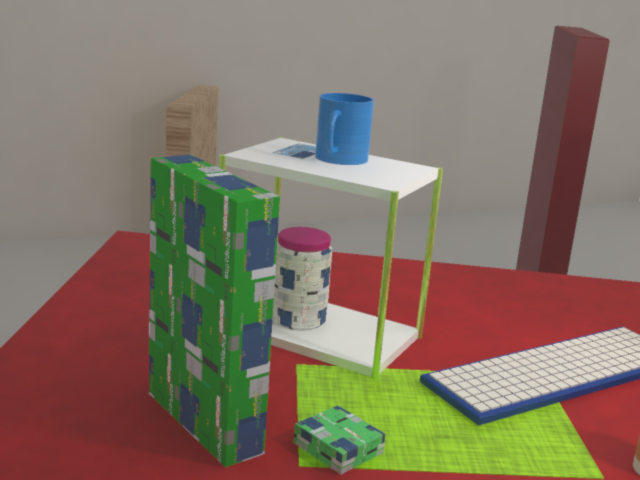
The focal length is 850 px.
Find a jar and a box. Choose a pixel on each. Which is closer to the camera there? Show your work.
Jar: pixel (302, 278), depth ≈ 129.9 cm
Box: pixel (212, 303), depth ≈ 96.8 cm
Comparison: 96.8 < 129.9
Closer to the camera: box
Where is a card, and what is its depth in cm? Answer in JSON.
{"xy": [297, 151], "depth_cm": 131.8}
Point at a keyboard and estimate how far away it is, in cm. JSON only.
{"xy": [538, 375], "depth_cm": 124.5}
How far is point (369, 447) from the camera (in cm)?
102.7
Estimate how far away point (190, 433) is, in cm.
106.2
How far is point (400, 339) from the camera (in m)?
1.331
